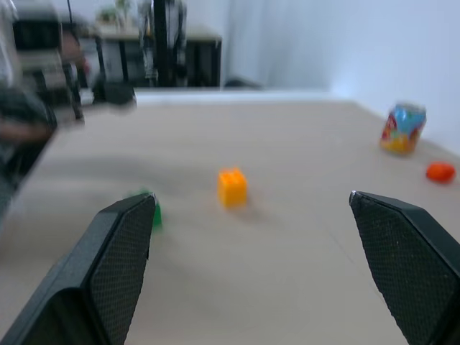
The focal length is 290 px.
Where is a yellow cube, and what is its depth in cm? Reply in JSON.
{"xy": [233, 187], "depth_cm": 34.2}
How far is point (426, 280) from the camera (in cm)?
6.5
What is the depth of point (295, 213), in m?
0.359
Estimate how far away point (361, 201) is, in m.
0.094
